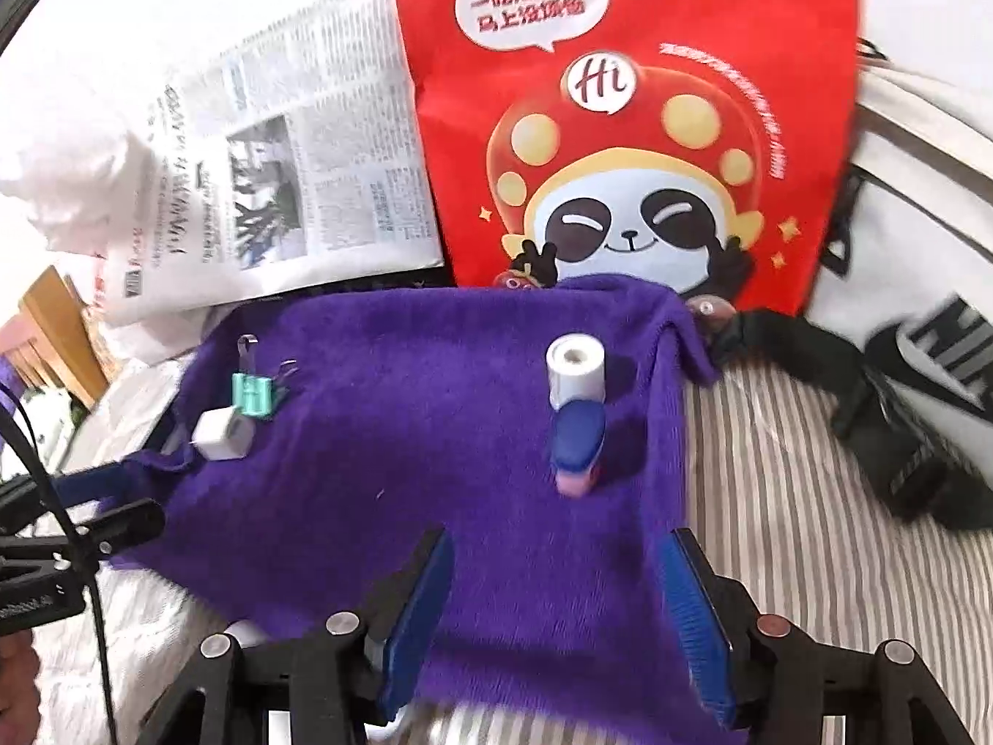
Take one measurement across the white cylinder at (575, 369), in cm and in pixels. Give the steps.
True size ~ 2.7 cm
Endpoints: (548, 372), (603, 367)
Size in pixels = sqrt((603 - 548)**2 + (372 - 367)**2) = 55 px
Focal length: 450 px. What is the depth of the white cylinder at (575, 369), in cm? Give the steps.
Depth = focal length * true size / size in pixels = 450 * 2.7 / 55 = 22.1 cm
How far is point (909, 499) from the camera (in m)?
0.173
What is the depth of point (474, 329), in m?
0.266
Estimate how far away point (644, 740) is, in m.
0.132
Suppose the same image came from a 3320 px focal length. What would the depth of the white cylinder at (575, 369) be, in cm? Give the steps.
Depth = focal length * true size / size in pixels = 3320 * 2.7 / 55 = 163.0 cm
